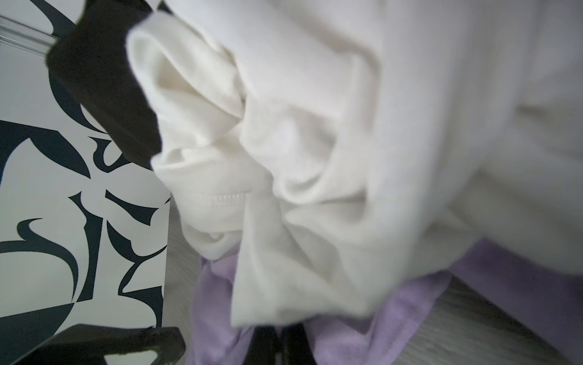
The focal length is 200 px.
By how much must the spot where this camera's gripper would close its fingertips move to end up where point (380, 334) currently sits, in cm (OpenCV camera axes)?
(5.7, 2.7, 1.8)

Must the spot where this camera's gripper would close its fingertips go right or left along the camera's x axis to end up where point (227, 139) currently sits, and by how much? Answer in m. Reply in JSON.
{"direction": "left", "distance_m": 0.021}

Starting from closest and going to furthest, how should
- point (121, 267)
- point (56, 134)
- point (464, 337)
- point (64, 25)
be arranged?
point (464, 337)
point (64, 25)
point (56, 134)
point (121, 267)

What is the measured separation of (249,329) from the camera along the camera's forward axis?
11.0cm

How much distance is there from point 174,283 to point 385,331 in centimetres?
41.9

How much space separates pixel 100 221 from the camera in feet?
1.497

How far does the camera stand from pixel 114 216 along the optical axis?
0.473 metres

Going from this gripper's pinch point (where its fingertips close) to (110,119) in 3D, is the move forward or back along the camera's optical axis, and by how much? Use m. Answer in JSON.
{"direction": "forward", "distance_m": 0.023}

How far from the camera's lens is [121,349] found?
4.85 inches

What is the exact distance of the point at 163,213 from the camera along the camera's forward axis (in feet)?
1.764

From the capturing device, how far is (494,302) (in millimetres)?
83

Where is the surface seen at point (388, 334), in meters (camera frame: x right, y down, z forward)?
(0.059, 0.076, 0.110)

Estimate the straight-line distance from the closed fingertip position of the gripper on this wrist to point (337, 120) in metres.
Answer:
0.079

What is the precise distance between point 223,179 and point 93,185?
52.9 cm

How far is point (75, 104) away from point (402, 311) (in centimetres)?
63.8

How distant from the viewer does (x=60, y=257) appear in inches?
16.33

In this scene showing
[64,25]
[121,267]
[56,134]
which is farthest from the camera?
[121,267]

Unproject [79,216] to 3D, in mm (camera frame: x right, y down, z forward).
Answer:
(-426, 64, 435)

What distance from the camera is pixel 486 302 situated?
3.38 inches

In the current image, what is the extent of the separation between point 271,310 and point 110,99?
0.413ft

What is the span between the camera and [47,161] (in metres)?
0.406

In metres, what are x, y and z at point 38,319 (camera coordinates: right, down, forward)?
(-0.466, 0.244, 0.392)

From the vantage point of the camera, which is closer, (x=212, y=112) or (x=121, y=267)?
(x=212, y=112)

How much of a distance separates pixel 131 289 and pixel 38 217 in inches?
9.01

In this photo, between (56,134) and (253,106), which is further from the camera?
(56,134)

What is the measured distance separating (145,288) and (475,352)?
2.031 ft

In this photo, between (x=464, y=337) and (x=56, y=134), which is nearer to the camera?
(x=464, y=337)
